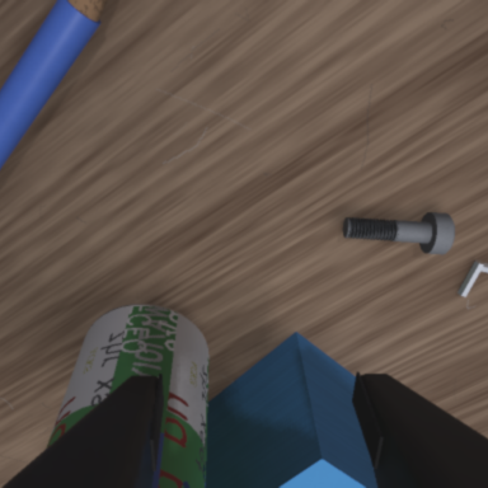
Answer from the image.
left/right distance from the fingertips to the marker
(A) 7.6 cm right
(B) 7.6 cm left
(B) 7.6 cm left
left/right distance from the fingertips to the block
1.6 cm right.
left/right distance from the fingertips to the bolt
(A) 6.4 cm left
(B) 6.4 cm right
(B) 6.4 cm right
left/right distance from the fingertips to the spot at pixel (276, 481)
1.0 cm right.
